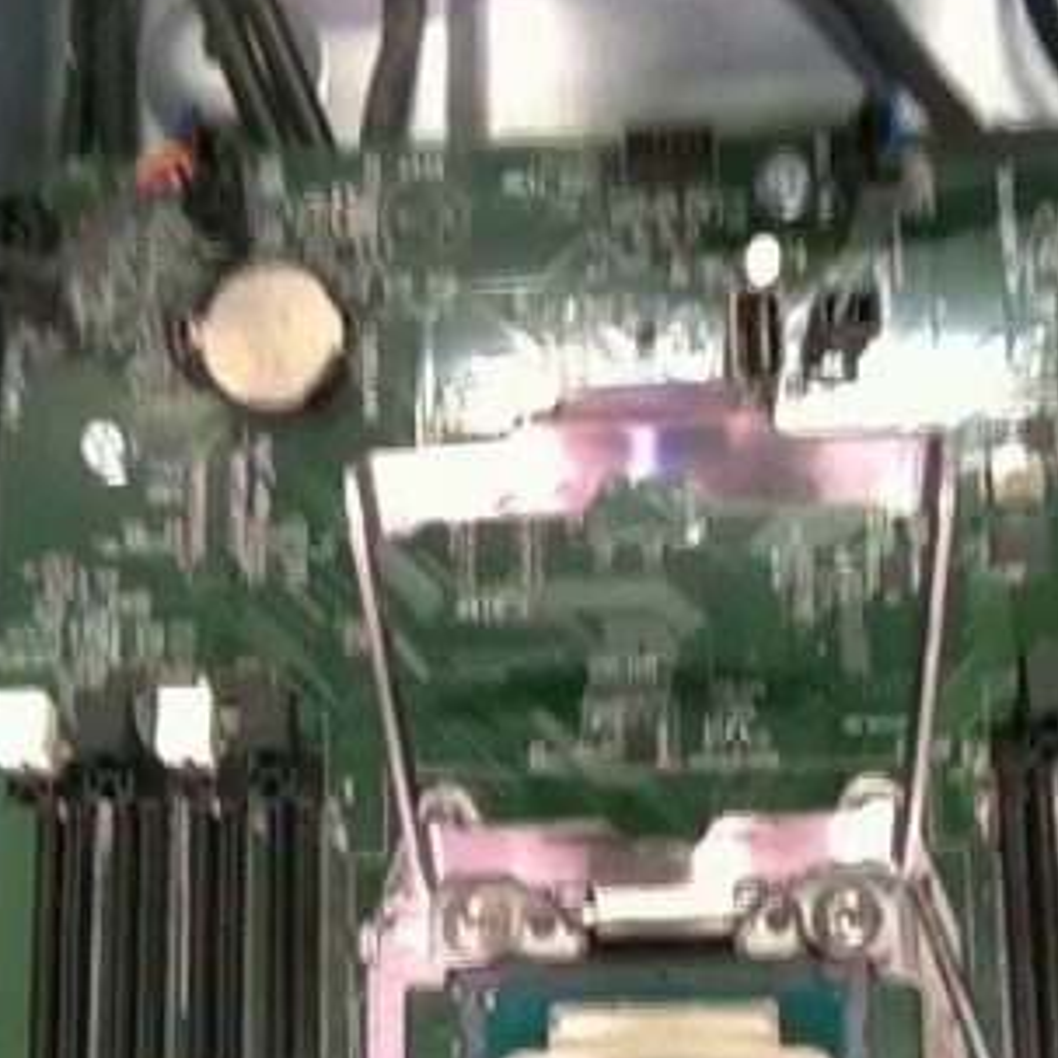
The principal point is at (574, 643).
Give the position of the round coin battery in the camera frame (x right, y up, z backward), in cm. (-4.1, 4.2, -18.7)
